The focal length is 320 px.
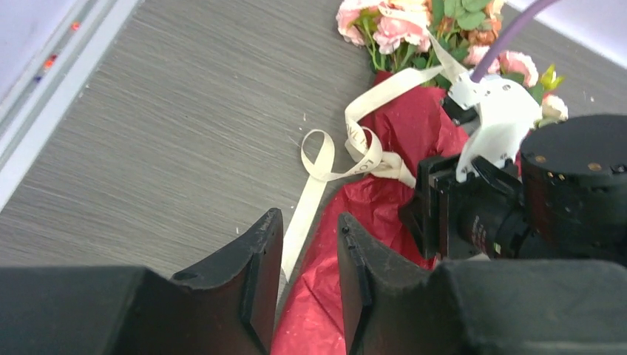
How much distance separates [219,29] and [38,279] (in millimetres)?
443

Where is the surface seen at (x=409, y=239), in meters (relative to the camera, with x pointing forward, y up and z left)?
(0.367, -0.068, -0.110)

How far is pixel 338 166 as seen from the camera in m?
0.41

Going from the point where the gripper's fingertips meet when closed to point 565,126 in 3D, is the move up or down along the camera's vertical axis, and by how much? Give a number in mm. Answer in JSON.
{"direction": "up", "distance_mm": 46}

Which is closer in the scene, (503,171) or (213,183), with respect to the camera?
(503,171)

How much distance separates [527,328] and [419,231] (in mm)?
307

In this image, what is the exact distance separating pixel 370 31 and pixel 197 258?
14.30 inches

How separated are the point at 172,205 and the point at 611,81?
763 mm

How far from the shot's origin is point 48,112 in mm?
350

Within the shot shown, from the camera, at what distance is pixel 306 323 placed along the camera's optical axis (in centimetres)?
33.6

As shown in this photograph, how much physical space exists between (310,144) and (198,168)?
0.457ft

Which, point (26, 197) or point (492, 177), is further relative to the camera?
point (26, 197)

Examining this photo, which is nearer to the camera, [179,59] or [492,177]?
[492,177]

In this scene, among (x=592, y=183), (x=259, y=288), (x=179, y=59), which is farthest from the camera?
(x=179, y=59)

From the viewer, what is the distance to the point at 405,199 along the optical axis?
0.38m

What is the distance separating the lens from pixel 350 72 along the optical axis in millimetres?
448

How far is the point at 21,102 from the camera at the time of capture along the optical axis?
35.8cm

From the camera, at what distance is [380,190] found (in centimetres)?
38.5

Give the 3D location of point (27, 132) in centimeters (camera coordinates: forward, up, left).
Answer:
(34.2, 5.1, 30.9)

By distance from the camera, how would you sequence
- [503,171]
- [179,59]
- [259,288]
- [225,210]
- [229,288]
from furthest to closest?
1. [179,59]
2. [225,210]
3. [503,171]
4. [259,288]
5. [229,288]

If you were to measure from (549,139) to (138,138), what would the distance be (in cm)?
37.7

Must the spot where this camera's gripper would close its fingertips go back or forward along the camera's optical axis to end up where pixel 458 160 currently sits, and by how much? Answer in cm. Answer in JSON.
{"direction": "forward", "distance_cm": 9.5}

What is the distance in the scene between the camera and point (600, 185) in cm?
13.8

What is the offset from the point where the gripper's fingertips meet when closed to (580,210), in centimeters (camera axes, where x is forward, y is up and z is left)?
(0.0, 0.3, -12.9)

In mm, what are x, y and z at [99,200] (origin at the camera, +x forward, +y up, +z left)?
(337, -22, 227)

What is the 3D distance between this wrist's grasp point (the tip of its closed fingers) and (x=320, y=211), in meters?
0.24

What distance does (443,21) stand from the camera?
445 millimetres
